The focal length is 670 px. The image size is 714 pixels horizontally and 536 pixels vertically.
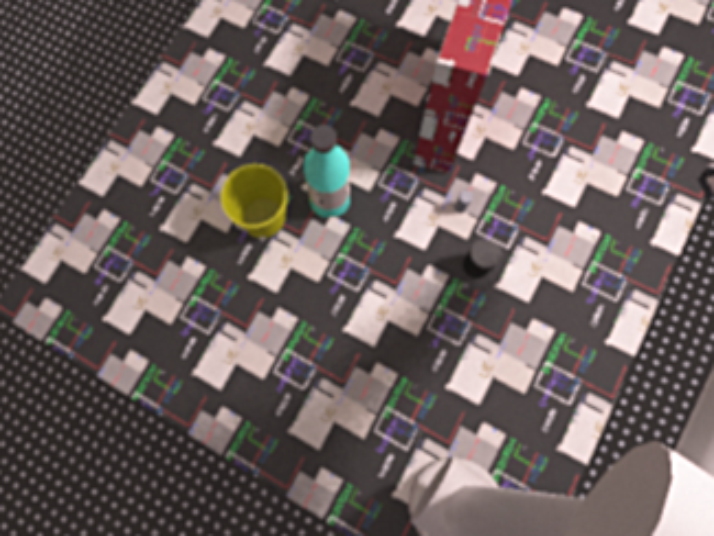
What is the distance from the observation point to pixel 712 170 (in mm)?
632

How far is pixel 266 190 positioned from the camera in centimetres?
97.8

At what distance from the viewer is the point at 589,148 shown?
1.034m

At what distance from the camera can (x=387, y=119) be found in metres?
1.043

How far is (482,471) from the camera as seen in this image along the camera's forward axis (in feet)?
2.949

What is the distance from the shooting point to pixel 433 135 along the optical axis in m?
0.911

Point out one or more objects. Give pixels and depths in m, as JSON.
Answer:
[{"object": "box", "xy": [473, 36], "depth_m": 0.740}, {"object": "bottle", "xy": [328, 174], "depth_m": 0.852}, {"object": "cup", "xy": [255, 201], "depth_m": 1.008}]

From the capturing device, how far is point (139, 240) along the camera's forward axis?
997mm

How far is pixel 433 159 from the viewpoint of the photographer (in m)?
0.988
